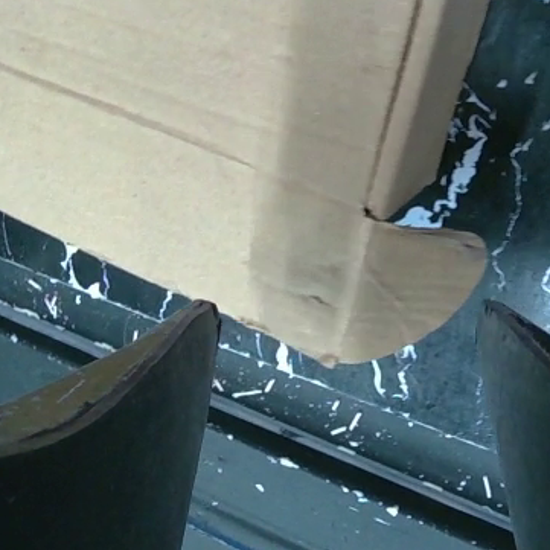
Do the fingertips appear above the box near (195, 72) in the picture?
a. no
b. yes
a.
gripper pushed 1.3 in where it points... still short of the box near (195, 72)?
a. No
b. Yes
b.
